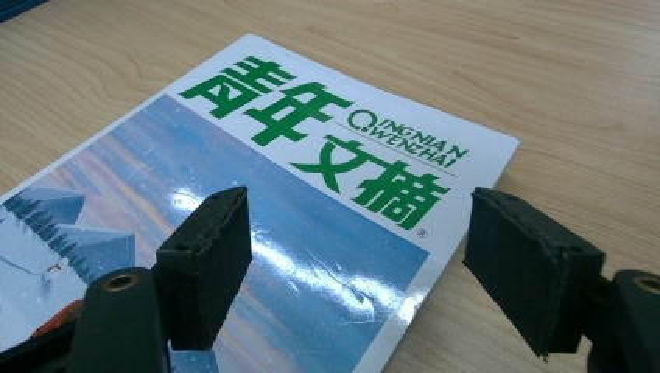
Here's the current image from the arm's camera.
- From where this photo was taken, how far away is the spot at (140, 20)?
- 11.1 in.
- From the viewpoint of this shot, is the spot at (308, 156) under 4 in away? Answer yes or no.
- No.
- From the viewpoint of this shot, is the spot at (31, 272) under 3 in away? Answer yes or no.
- No.
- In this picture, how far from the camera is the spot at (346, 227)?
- 5.5 in.
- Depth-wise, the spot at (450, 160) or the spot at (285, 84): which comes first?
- The spot at (450, 160).
